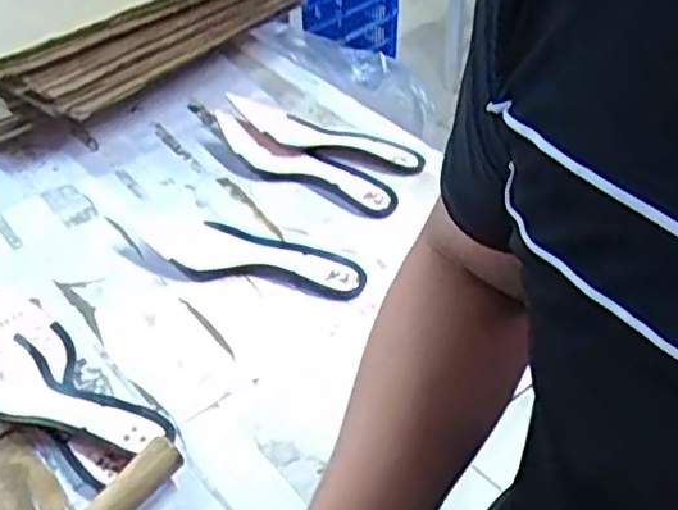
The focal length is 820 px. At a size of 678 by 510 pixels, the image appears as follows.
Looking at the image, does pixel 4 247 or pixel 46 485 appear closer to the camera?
pixel 46 485

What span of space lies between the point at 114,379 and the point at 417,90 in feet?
3.320

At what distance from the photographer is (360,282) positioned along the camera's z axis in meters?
0.823

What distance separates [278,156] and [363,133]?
0.115m

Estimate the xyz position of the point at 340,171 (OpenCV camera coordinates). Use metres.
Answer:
(0.001, -0.098, 0.949)

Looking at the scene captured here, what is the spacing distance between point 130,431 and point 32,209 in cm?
36.4

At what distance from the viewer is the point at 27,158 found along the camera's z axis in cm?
100.5

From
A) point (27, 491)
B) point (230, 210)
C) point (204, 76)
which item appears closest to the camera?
point (27, 491)

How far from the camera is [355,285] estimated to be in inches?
32.46

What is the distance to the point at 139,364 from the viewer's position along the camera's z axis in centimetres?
75.0

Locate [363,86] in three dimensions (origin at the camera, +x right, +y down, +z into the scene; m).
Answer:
(0.046, -0.321, 1.555)

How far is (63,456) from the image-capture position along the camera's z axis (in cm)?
67.5

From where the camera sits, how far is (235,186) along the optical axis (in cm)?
93.6

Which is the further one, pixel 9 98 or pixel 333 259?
pixel 9 98

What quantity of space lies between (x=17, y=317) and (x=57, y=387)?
9.5cm

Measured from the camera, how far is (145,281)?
83.8cm

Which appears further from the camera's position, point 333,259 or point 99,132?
point 99,132

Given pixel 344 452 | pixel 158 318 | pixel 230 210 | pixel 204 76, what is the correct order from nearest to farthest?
pixel 344 452
pixel 158 318
pixel 230 210
pixel 204 76

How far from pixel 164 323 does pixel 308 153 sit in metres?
0.300

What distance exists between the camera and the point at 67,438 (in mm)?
678

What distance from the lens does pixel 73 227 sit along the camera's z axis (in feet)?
2.994

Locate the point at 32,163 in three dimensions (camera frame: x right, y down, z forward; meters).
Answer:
(-0.375, -0.112, 1.001)

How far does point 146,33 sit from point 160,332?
1.301 ft
